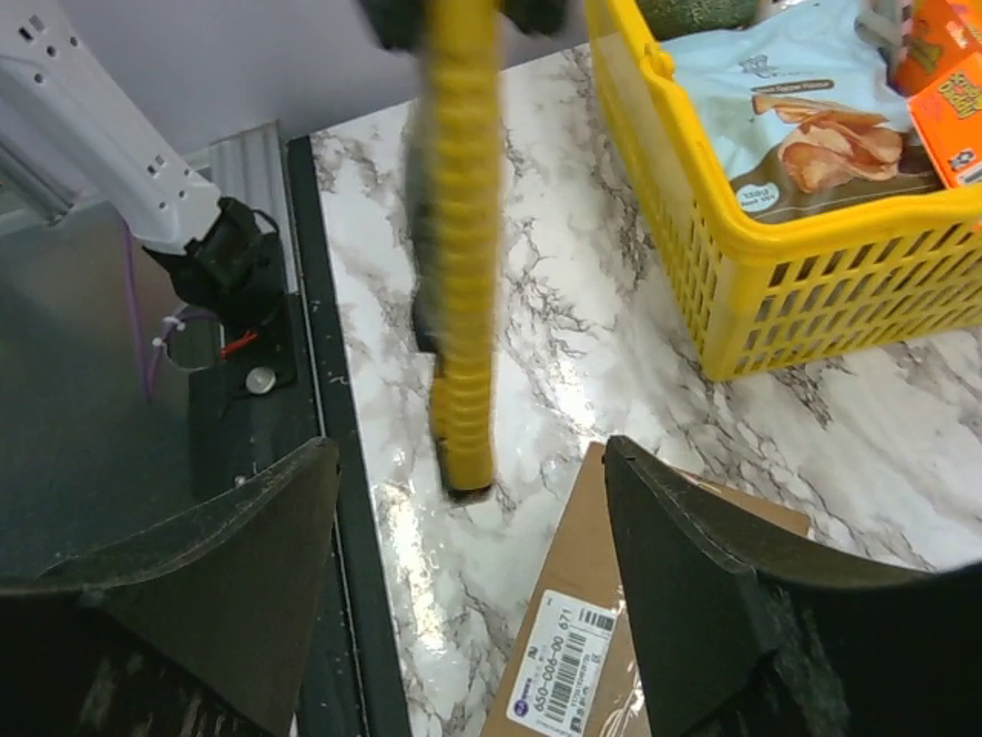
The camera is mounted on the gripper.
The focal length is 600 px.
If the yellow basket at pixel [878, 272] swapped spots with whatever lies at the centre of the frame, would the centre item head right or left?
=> right
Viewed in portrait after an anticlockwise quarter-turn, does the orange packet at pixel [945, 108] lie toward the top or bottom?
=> top
